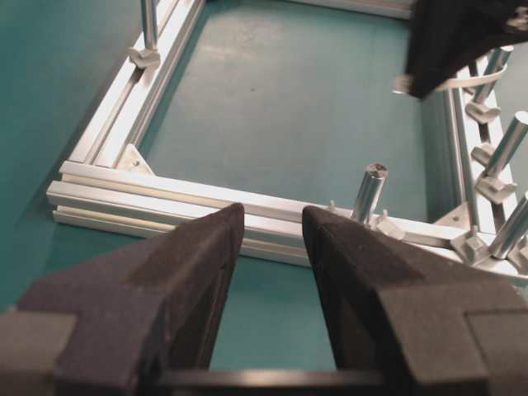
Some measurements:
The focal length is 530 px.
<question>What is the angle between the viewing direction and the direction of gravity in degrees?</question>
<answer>around 41°</answer>
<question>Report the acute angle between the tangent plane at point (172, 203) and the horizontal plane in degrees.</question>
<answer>around 18°</answer>
